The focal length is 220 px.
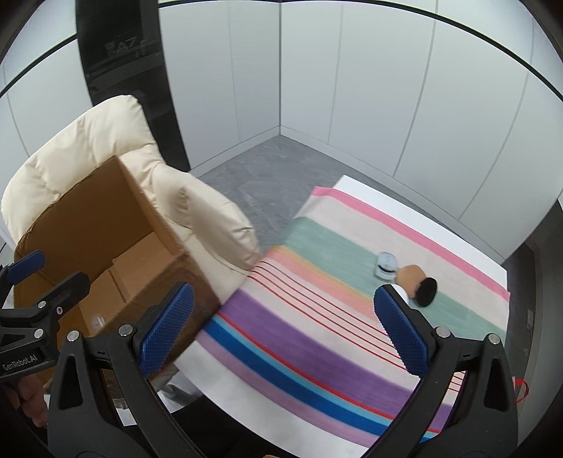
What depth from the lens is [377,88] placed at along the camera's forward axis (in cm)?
87.1

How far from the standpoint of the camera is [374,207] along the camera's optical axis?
455 millimetres

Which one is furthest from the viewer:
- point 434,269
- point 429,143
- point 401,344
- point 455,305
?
point 429,143

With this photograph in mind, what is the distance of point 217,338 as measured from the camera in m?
0.281

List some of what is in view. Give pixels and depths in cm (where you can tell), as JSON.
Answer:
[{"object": "brown cardboard box", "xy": [88, 211]}, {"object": "clear jar", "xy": [385, 266]}, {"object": "cream armchair", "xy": [197, 211], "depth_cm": 39.0}, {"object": "black cap", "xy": [427, 293], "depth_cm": 29.6}, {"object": "striped cloth", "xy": [316, 317], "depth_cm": 30.6}]

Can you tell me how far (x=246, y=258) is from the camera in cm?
38.3

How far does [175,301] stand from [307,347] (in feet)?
0.838

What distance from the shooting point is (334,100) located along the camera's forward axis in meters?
1.091

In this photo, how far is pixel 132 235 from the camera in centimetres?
40.3

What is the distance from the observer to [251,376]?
0.811 ft

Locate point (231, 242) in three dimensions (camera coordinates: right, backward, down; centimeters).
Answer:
(-8.9, -36.9, 3.6)

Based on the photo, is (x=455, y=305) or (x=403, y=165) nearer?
(x=455, y=305)

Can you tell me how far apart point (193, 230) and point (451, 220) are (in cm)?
126.5

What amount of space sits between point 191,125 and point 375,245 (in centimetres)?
106.8

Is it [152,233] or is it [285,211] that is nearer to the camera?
[152,233]

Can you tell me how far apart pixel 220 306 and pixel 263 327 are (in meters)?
0.083

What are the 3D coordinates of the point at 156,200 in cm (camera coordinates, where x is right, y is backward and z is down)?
(-31.6, -47.9, -5.3)

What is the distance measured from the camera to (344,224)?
0.424m
